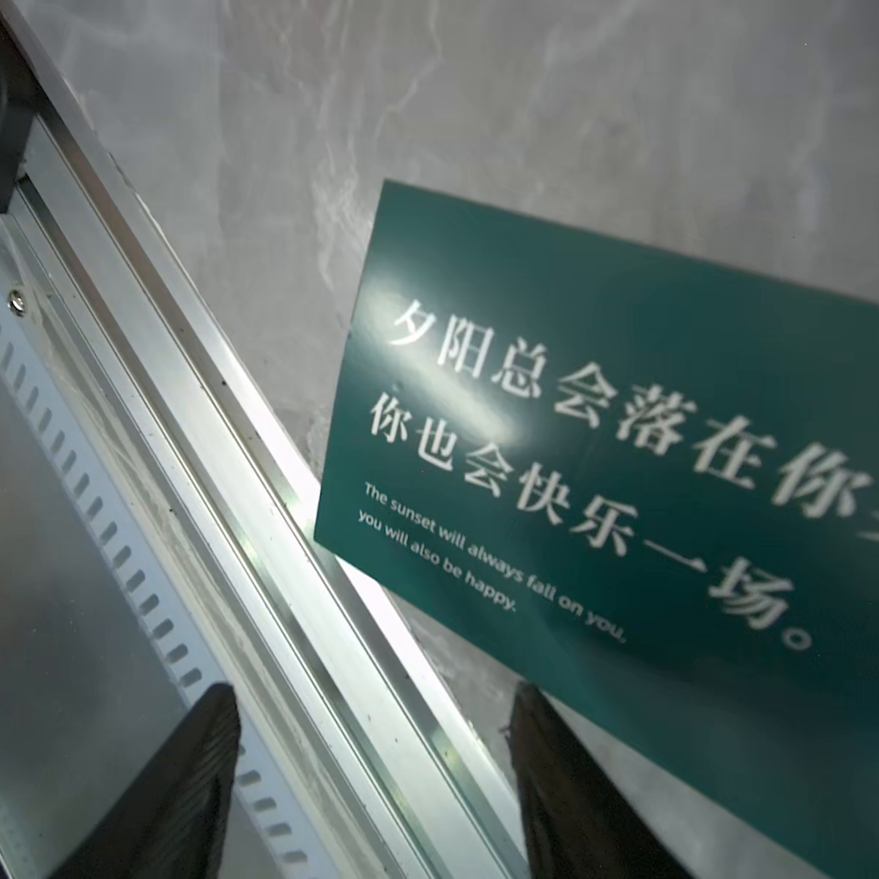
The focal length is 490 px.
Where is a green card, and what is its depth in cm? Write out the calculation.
Pixel: (730, 492)
Opposite edges: (671, 770), (795, 285)
Apparent size = sqrt((795 - 671)^2 + (770 - 285)^2) = 501 px
True size: about 9.4 cm
Distance from the camera = focal length * true size / apparent size = 490 * 9.4 / 501 = 9.2 cm
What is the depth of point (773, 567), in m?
0.088
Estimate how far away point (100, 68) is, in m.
0.148
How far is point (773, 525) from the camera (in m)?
0.087
